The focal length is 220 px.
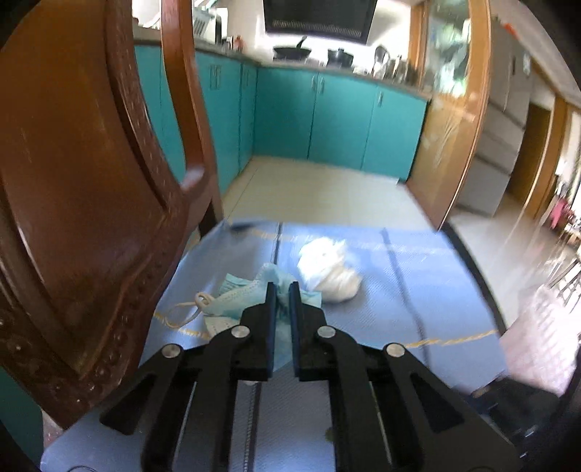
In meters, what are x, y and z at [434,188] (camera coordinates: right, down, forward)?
(1.012, -0.297, 1.212)

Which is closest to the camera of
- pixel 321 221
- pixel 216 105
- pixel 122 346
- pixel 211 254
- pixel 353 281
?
pixel 122 346

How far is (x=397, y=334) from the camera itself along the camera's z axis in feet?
0.627

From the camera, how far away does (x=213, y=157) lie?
0.266 metres

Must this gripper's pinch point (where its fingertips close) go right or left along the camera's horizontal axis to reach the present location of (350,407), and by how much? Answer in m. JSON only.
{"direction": "right", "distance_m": 0.018}

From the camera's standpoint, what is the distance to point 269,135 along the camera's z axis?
153.9cm

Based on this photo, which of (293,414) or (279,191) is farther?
(279,191)

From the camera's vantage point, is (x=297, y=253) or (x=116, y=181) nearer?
(x=116, y=181)

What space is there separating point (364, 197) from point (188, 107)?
4.365ft

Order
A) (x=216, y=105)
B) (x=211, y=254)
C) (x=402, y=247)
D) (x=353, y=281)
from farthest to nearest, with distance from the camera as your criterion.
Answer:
(x=216, y=105) → (x=402, y=247) → (x=211, y=254) → (x=353, y=281)

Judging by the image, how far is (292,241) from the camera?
0.990 feet

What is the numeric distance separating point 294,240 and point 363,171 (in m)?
1.541

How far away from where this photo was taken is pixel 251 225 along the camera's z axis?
321mm

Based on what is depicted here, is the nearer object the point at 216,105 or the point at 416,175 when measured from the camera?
the point at 216,105

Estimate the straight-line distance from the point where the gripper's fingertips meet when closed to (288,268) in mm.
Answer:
134

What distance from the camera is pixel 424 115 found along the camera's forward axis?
4.151 ft

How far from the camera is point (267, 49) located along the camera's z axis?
149.0 cm

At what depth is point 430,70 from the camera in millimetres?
1104

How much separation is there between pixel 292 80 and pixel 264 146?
0.552 meters

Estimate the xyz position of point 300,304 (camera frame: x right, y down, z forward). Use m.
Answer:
(0.008, 0.032, 0.096)

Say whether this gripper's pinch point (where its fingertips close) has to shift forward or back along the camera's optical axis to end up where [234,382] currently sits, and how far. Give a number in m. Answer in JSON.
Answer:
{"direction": "back", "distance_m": 0.072}

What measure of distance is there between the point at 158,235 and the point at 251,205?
101.9 cm

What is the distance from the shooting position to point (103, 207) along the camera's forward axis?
0.334 ft

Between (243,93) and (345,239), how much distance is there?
3.871ft

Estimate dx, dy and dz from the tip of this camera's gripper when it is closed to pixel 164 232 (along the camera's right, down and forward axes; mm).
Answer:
(-95, -35, 33)

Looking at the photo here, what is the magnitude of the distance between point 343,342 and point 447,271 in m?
0.295

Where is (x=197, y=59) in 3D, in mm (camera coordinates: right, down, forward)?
(-288, -595, 549)
